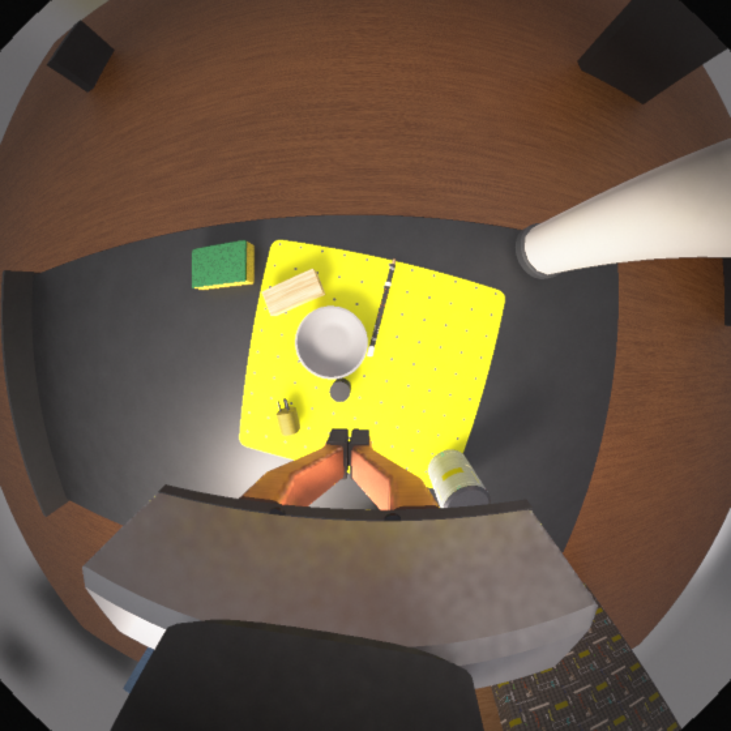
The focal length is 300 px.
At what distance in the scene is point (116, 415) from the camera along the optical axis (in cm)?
46.7

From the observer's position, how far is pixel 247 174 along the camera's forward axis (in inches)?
38.95

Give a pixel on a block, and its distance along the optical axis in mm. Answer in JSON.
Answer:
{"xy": [293, 293], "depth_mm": 397}

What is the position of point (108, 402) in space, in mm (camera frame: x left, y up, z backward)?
(538, -78, -463)

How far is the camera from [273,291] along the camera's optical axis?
39.7 centimetres

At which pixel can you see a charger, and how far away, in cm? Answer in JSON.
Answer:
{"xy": [287, 419], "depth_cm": 42.0}

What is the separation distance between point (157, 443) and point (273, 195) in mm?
977

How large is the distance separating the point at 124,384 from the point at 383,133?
1.221 metres

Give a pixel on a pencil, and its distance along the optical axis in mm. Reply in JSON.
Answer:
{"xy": [381, 308], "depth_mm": 419}

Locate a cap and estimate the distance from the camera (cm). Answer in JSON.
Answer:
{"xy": [340, 390], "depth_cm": 41.6}

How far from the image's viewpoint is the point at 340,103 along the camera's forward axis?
0.931m

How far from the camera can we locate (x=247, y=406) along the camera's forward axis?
17.84 inches

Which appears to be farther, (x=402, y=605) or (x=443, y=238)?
(x=443, y=238)

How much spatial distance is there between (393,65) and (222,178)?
3.115 ft

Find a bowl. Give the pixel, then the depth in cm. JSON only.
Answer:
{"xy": [330, 342], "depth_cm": 43.1}

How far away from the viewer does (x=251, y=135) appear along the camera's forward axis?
957 mm

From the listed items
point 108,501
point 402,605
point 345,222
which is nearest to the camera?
point 402,605

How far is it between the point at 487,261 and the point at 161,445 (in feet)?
2.177

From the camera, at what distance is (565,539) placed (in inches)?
19.42

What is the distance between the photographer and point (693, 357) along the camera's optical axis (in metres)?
1.054

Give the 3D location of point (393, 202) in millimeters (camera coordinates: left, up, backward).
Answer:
(-105, 608, -1005)

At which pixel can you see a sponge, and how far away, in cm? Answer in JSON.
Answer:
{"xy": [223, 265], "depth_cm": 38.7}
